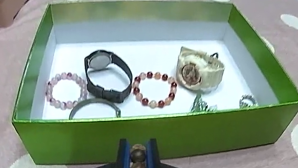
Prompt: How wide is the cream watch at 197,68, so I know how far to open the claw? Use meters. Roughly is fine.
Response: 0.06 m

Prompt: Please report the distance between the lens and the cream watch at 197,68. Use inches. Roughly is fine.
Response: 12 in

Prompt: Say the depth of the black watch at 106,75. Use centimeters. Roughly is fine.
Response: 34 cm

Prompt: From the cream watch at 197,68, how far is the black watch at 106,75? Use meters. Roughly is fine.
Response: 0.12 m

